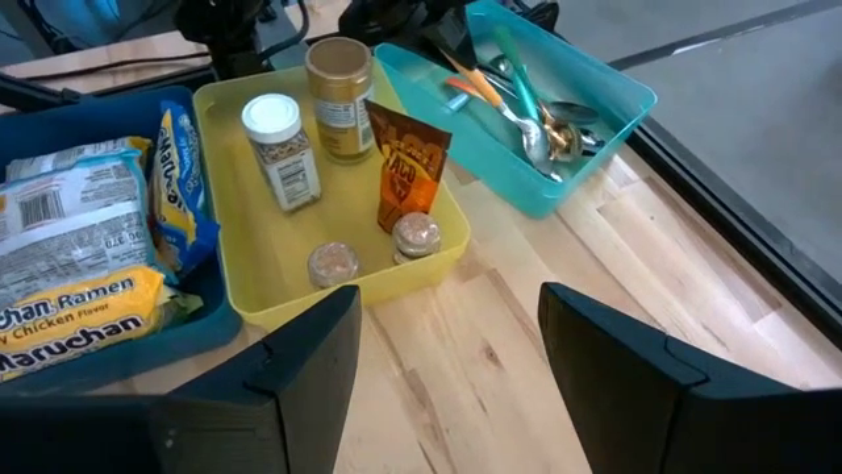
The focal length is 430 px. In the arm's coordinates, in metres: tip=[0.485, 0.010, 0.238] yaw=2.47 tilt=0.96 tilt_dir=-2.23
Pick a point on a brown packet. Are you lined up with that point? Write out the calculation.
Brown packet: pixel (413, 144)
Where the gripper would land if lowered straight down: (437, 449)
Offset right in the picture ≈ -0.017 m
Offset up in the picture ≈ 0.198 m
Picture right, in the arm's axes = (cos(yaw), sin(yaw)) = (cos(2.47), sin(2.47)) = (-0.783, 0.622)
Picture up, in the arm's axes = (-sin(yaw), cos(yaw)) = (-0.622, -0.783)
Move = offset right × picture right + offset up × picture up = -0.017 × (-0.783, 0.622) + 0.198 × (-0.622, -0.783) = (-0.110, -0.166) m
Goal = tip + move = (0.485, 0.010) + (-0.110, -0.166) = (0.375, -0.156) m
Length of the move = √((-0.110)² + (-0.166)²) = 0.199 m
Lined up (within 0.02 m)? 0.199 ≥ 0.02, so no
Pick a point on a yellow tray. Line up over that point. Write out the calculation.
Yellow tray: pixel (270, 237)
Where the gripper would land if lowered straight down: (437, 449)
Offset right in the picture ≈ -0.153 m
Offset up in the picture ≈ 0.177 m
Picture right, in the arm's axes = (cos(yaw), sin(yaw)) = (cos(2.47), sin(2.47)) = (-0.783, 0.622)
Picture up, in the arm's axes = (-sin(yaw), cos(yaw)) = (-0.622, -0.783)
Move = offset right × picture right + offset up × picture up = -0.153 × (-0.783, 0.622) + 0.177 × (-0.622, -0.783) = (0.010, -0.234) m
Goal = tip + move = (0.485, 0.010) + (0.010, -0.234) = (0.495, -0.224) m
Length of the move = √(0.010² + (-0.234)²) = 0.234 m
Lined up before moving (within 0.02 m)? 0.234 ≥ 0.02, so no
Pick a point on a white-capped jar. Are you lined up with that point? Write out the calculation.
White-capped jar: pixel (270, 117)
Where the gripper would land if lowered straight down: (437, 449)
Offset right in the picture ≈ -0.129 m
Offset up in the picture ≈ 0.217 m
Picture right, in the arm's axes = (cos(yaw), sin(yaw)) = (cos(2.47), sin(2.47)) = (-0.783, 0.622)
Picture up, in the arm's axes = (-sin(yaw), cos(yaw)) = (-0.622, -0.783)
Move = offset right × picture right + offset up × picture up = -0.129 × (-0.783, 0.622) + 0.217 × (-0.622, -0.783) = (-0.034, -0.250) m
Goal = tip + move = (0.485, 0.010) + (-0.034, -0.250) = (0.451, -0.240) m
Length of the move = √((-0.034)² + (-0.250)²) = 0.252 m
Lined up (within 0.02 m)? 0.252 ≥ 0.02, so no
